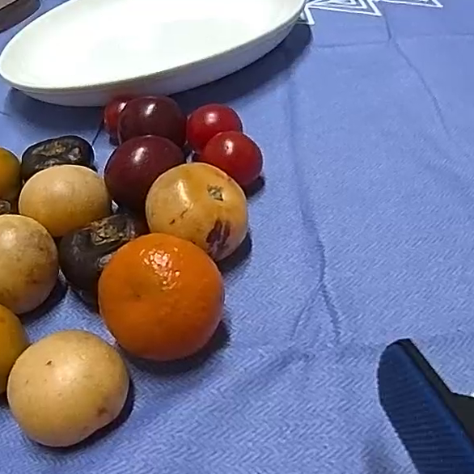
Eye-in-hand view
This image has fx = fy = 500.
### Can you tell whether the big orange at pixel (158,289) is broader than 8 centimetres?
Nope.

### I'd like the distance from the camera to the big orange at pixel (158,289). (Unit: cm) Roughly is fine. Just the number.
16

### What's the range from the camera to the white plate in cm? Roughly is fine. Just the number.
42

